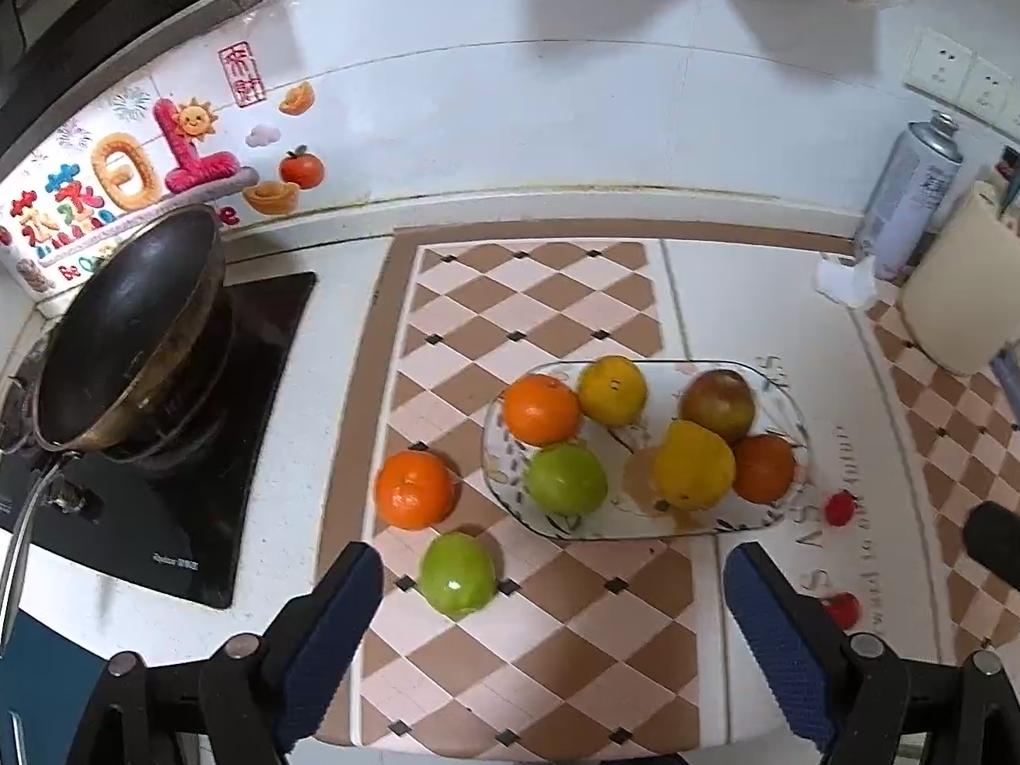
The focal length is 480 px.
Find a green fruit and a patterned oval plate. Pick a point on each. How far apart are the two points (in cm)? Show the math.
Green fruit: at (458, 574), depth ≈ 30.9 cm
Patterned oval plate: at (777, 516), depth ≈ 34.2 cm
Offset in the image plane ≈ 24.4 cm
Depth offset = 34.2 - 30.9 = 3.3 cm
Straight-line distance = √(offset in the image plane² + depth offset²) = √(24.4² + 3.3²) = 24.6 cm
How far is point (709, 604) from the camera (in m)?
0.34
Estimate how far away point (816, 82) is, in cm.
36.5
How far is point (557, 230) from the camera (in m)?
0.54
